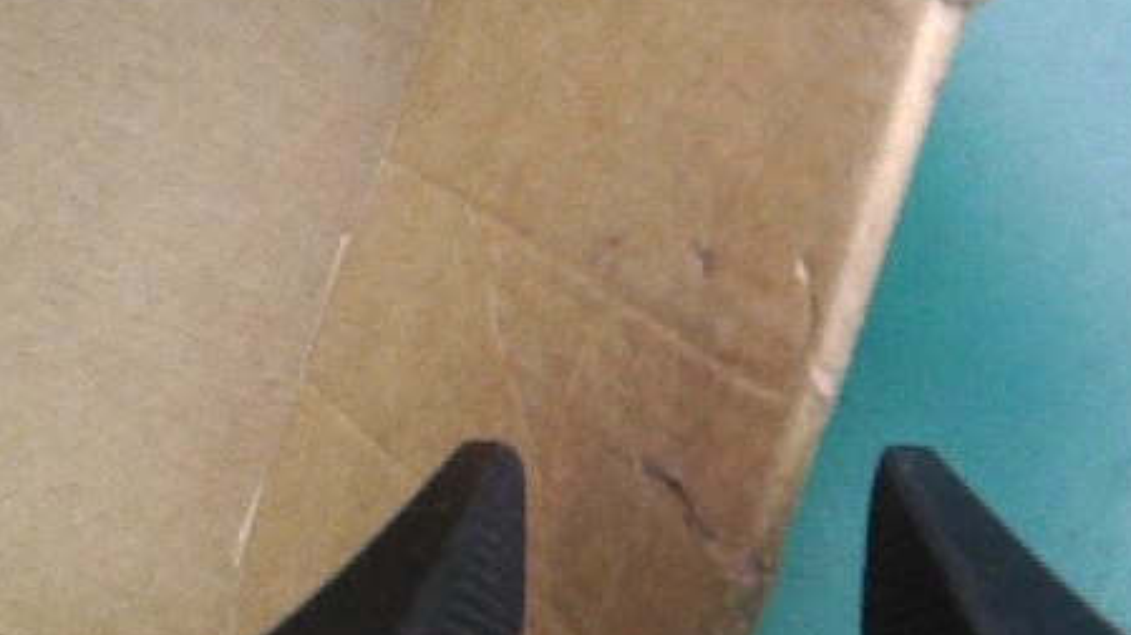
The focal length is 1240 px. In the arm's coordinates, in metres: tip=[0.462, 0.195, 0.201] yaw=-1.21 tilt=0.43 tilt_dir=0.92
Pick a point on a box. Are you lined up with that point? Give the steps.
Box: at (406, 61)
Going straight down, the gripper lands at: (825, 384)
Offset right in the picture ≈ -0.080 m
Offset up in the picture ≈ 0.058 m
Picture right, in the arm's axes = (cos(yaw), sin(yaw)) = (cos(-1.21), sin(-1.21)) = (0.353, -0.936)
Picture up, in the arm's axes = (-sin(yaw), cos(yaw)) = (0.936, 0.353)
Move = offset right × picture right + offset up × picture up = -0.080 × (0.353, -0.936) + 0.058 × (0.936, 0.353) = (0.026, 0.095) m
Target = tip + move = (0.462, 0.195) + (0.026, 0.095) = (0.488, 0.290) m
Distance to move = √(0.026² + 0.095²) = 0.098 m
Lined up (within 0.02 m)? 0.098 ≥ 0.02, so no
